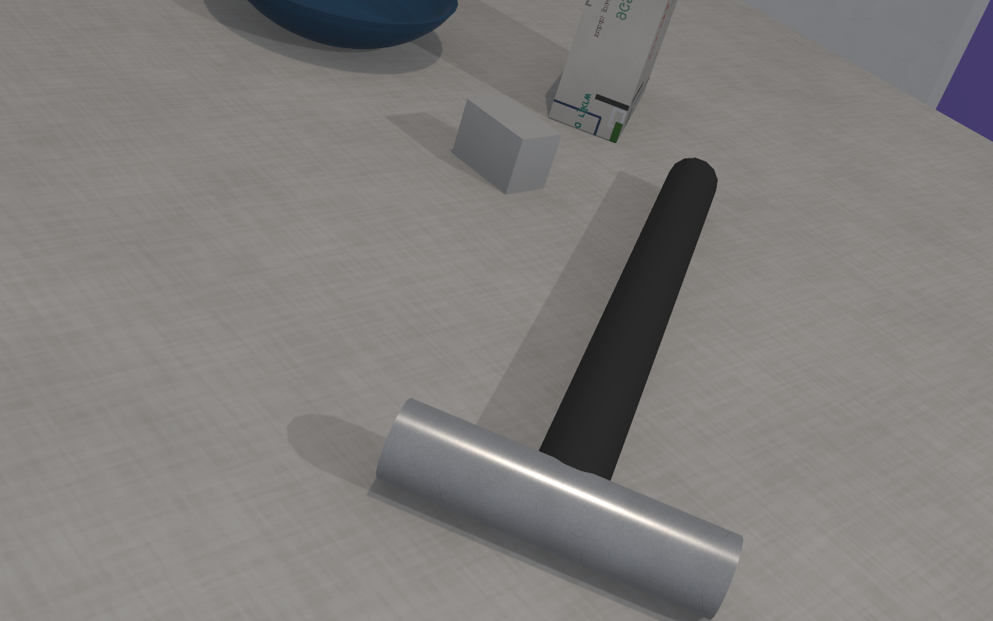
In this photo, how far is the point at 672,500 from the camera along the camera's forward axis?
426mm

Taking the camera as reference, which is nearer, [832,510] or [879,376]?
[832,510]

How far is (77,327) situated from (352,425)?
0.319 ft

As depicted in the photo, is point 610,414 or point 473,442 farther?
point 610,414

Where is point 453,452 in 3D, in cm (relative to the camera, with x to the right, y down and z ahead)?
(-1.3, 4.2, 37.7)

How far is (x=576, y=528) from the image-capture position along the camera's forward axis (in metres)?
0.372

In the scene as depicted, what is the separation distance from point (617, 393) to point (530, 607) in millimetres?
90

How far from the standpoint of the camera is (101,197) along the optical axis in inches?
19.16

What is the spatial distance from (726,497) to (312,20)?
13.38 inches

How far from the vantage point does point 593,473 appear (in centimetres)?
38.7

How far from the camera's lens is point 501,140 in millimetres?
580

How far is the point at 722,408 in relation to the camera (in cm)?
48.3

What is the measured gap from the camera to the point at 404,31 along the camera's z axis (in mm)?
653

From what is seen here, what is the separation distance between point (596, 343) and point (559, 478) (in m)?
0.090

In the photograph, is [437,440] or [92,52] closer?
[437,440]

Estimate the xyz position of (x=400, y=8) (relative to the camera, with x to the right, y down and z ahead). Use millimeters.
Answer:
(-55, -174, 725)

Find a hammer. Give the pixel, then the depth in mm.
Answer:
(588, 438), 399 mm

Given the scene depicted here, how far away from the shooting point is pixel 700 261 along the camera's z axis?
58.3 centimetres
